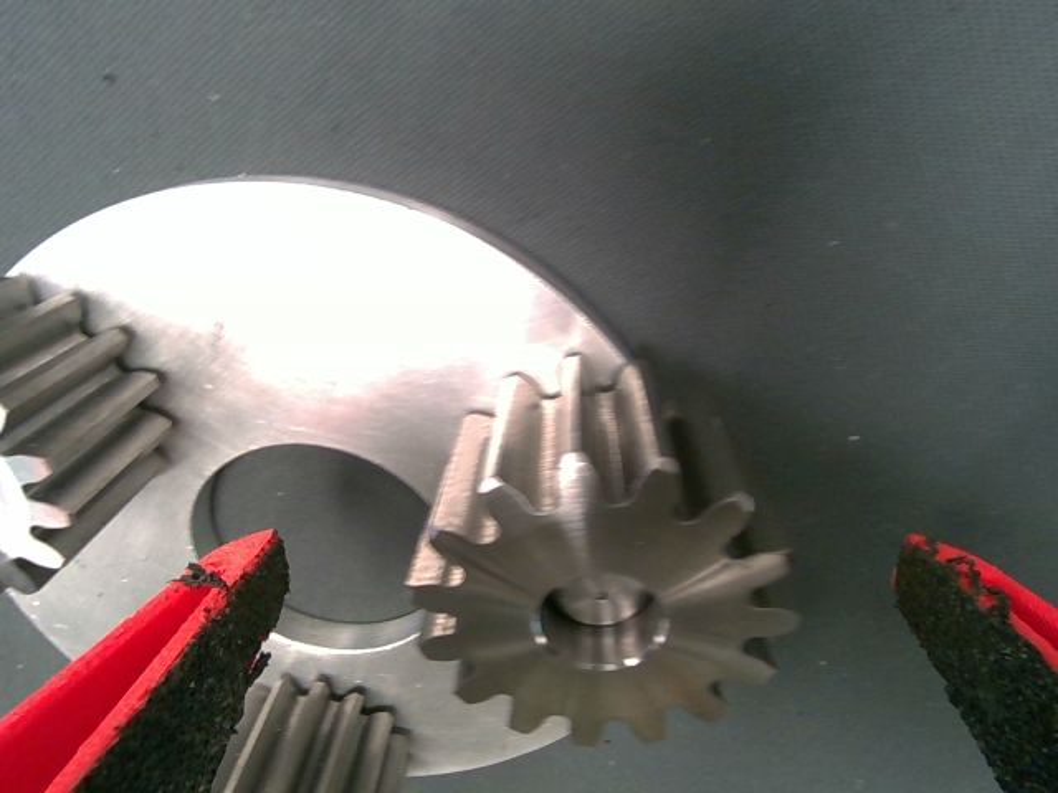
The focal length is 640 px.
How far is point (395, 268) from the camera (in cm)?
9.6
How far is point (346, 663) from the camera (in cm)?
13.6
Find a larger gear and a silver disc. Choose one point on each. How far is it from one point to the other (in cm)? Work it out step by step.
Larger gear: at (586, 603), depth: about 9.0 cm
Silver disc: at (321, 314), depth: about 9.9 cm
Difference across the image: about 5.9 cm
Depth difference = 9.9 - 9.0 = 0.9 cm
Distance = sqrt(difference across the image^2 + depth difference^2) = sqrt(5.9^2 + 0.9^2) = 6.0 cm
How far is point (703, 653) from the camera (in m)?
0.085
